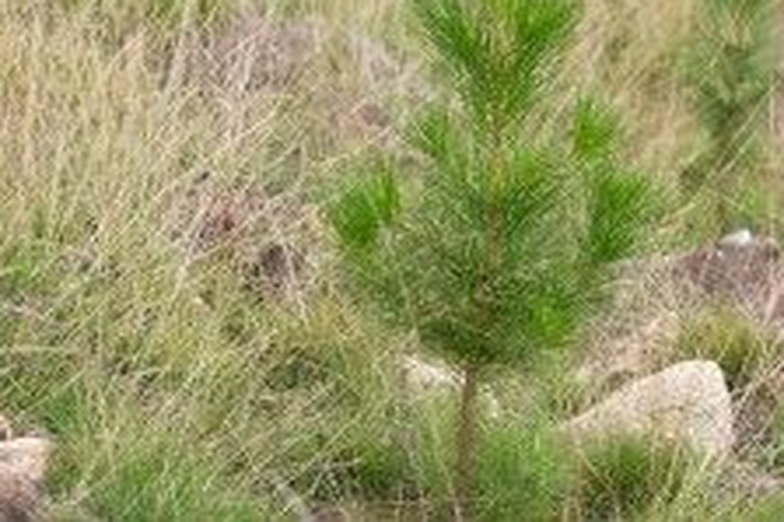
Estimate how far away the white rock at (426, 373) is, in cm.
317.9
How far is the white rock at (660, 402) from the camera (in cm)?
316.7
